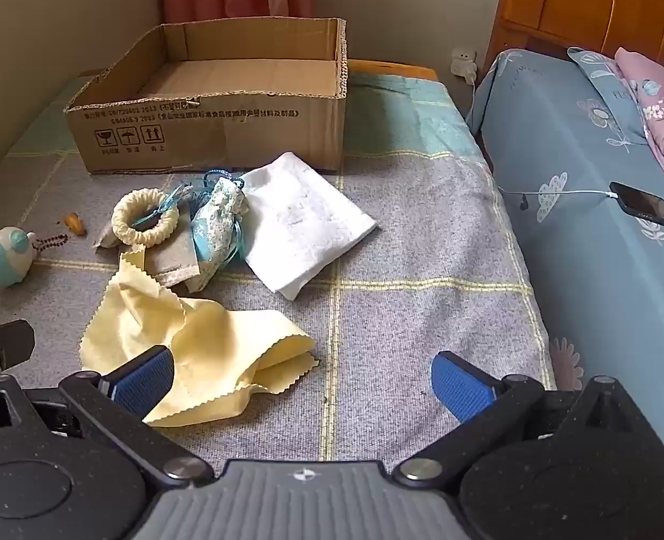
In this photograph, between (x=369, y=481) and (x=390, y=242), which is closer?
(x=369, y=481)

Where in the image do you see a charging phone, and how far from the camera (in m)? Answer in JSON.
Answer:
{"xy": [643, 206], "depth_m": 0.538}

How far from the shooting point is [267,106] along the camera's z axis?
0.287 metres

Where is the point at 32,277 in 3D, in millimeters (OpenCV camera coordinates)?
(-239, 8, 256)

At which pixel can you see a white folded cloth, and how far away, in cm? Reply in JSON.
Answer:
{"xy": [307, 217], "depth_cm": 28.2}

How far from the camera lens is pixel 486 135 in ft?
3.515

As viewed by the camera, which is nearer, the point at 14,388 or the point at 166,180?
the point at 14,388

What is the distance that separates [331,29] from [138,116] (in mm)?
289

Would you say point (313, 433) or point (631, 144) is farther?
point (631, 144)

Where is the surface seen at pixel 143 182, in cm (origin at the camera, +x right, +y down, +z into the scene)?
(-17.0, -7.9, 32.8)

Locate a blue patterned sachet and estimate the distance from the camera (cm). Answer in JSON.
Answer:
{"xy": [218, 223], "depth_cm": 25.5}

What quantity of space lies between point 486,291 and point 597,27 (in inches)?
46.18

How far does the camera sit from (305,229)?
274mm

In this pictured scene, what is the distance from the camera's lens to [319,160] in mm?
330

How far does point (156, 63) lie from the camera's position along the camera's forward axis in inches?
17.26

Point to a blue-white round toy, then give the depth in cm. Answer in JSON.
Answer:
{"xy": [6, 254], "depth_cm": 22.5}

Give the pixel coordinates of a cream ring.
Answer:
[146, 217]

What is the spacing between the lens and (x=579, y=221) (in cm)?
62.5

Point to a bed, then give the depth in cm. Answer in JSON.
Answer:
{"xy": [614, 211], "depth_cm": 53.4}

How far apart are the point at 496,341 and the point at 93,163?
1.230 ft

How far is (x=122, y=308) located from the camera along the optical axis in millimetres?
232

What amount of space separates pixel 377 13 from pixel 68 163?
1.094 meters

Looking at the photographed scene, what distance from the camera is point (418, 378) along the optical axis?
0.228 metres
